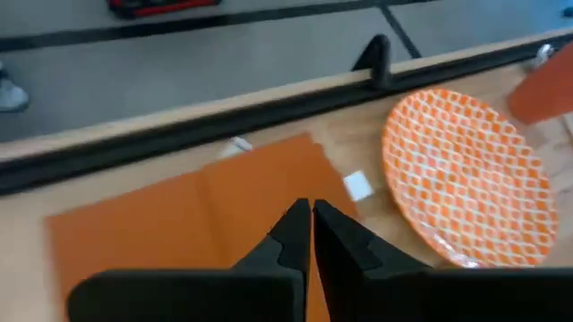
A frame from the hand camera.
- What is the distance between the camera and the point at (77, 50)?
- 118.8 cm
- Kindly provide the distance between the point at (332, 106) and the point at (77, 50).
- 133.2 cm
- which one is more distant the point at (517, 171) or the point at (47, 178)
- the point at (517, 171)
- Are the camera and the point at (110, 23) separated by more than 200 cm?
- no
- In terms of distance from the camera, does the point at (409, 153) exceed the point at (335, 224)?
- yes
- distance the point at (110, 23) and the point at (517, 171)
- 155.2 cm
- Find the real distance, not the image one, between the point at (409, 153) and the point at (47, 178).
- 33.3 cm
